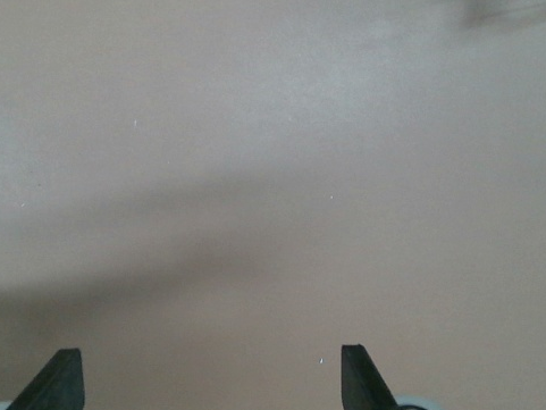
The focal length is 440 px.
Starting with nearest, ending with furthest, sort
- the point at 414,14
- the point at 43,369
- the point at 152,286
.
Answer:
the point at 43,369 → the point at 414,14 → the point at 152,286

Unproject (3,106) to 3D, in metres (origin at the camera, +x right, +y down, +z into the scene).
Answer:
(-0.339, -0.125, 0.526)

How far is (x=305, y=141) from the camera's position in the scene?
21.49 inches

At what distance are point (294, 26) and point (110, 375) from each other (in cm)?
51.6

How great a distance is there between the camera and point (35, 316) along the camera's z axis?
575mm

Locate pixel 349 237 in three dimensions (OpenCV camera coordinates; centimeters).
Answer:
(9.6, 4.2, 56.9)

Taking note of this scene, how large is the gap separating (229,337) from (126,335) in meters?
0.139

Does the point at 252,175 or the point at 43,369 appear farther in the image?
the point at 252,175

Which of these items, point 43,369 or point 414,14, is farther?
point 414,14

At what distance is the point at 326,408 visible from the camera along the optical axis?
610mm

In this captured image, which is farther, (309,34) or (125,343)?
(125,343)

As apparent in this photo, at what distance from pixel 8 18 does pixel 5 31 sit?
16 millimetres

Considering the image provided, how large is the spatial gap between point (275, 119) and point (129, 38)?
0.666 feet

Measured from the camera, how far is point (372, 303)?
0.586 metres

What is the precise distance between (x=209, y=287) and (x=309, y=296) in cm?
13.1

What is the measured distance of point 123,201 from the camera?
552 mm

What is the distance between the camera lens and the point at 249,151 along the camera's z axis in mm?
546

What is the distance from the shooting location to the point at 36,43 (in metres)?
0.514

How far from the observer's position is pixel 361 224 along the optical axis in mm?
567

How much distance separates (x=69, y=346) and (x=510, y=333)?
587mm

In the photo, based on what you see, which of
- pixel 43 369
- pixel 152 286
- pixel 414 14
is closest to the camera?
pixel 43 369

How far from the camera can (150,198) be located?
552 mm

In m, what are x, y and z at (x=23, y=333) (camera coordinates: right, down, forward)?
(-0.341, 0.175, 0.579)
